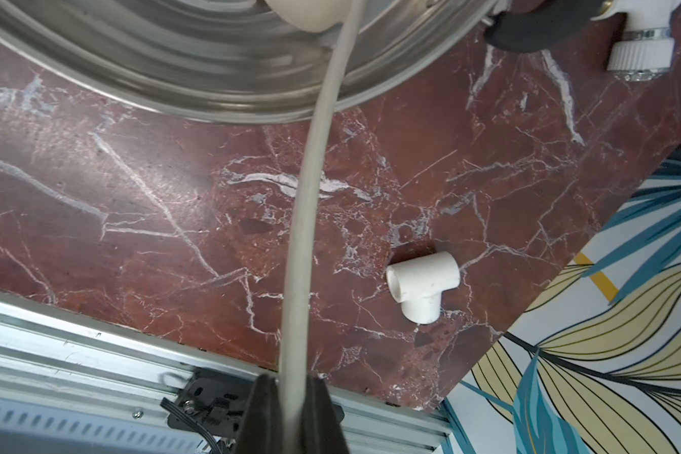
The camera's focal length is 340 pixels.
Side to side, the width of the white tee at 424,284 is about 67 mm.
